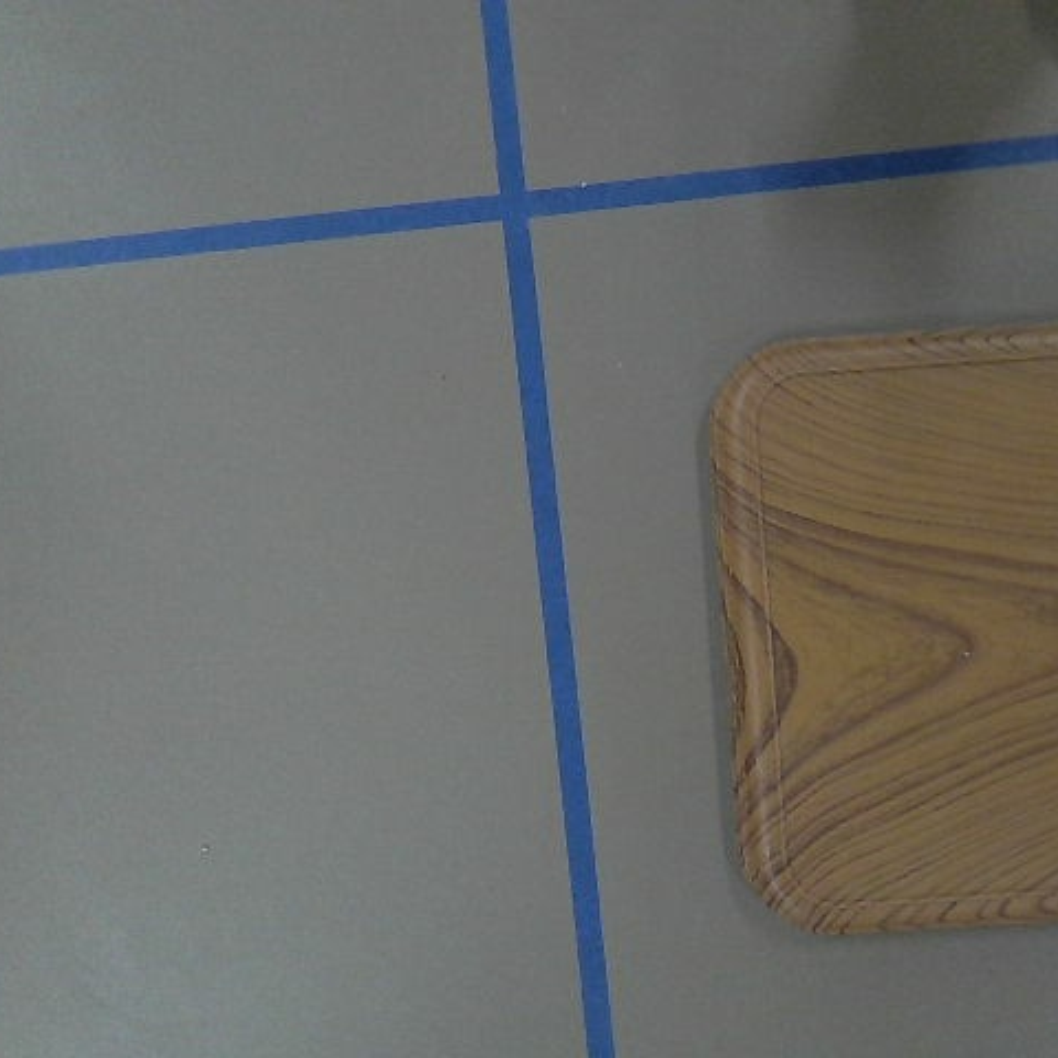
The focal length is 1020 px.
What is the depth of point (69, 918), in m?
0.39
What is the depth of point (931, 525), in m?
0.37
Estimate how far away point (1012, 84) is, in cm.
38.2
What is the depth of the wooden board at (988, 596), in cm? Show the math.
Real size ≈ 21.3 cm
Edge pixels: (971, 330), (1010, 920)
Size in the image = √((1010 - 971)² + (920 - 330)²) = 591 px
Distance from the camera = focal length × real size / size in the image = 1020 × 21.3 / 591 = 36.8 cm
